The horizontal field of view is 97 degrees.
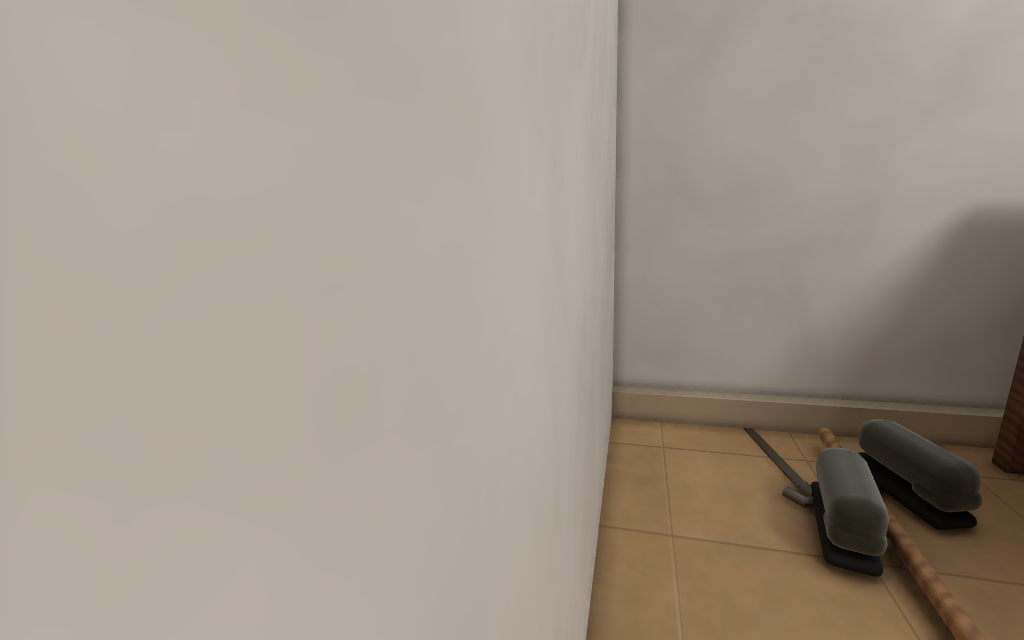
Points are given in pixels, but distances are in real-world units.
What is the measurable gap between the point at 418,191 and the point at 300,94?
0.161ft

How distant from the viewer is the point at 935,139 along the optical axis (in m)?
1.094

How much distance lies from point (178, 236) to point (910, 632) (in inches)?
41.85

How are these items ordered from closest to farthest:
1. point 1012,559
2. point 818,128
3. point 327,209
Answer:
point 327,209 → point 1012,559 → point 818,128

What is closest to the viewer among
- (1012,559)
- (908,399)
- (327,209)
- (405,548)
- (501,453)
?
(327,209)

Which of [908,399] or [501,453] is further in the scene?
[908,399]

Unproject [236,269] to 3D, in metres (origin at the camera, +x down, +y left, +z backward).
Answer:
(-0.008, 0.044, -0.073)

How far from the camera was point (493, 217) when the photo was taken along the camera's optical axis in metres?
0.203

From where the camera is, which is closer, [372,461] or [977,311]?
[372,461]

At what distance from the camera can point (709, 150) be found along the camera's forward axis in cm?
122.2

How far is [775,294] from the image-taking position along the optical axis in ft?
4.175

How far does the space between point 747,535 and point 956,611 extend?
30.7 cm

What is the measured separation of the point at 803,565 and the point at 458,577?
0.954 meters

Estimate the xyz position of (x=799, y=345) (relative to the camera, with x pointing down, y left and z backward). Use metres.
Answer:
(0.072, -0.815, -1.291)

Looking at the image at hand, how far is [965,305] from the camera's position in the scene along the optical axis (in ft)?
3.823

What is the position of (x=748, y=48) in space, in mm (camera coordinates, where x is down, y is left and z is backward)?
(-681, -593, -1142)

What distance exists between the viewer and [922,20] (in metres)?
1.044

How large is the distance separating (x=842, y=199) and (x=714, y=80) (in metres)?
0.451

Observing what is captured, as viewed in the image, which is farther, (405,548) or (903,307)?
(903,307)

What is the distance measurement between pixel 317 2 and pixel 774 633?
96.1cm

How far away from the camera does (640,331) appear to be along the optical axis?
1.397 meters

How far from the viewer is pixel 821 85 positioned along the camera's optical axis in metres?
1.123

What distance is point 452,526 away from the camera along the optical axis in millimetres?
165
